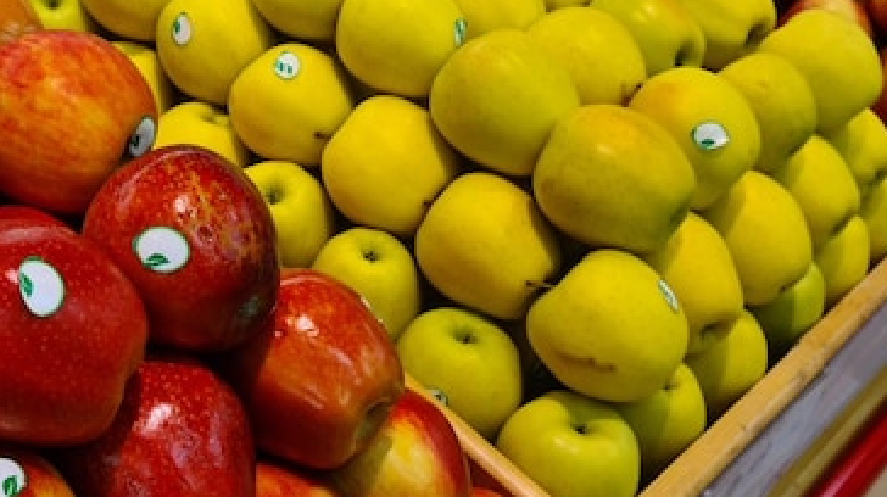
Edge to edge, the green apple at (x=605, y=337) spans 7.2cm.
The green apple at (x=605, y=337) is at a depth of 66.3cm.
